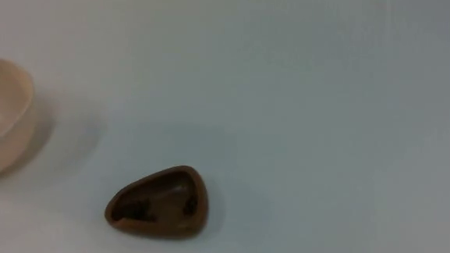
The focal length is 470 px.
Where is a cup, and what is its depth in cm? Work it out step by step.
Pixel: (160, 202)
Edge pixels: (109, 223), (208, 194)
Apparent size = √((208 - 109)² + (223 - 194)²) = 103 px
Actual size ≈ 9.4 cm
Distance = focal length · actual size / apparent size = 470 · 9.4 / 103 = 42.9 cm
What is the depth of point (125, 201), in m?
0.451
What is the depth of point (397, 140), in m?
0.518
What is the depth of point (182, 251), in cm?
43.6
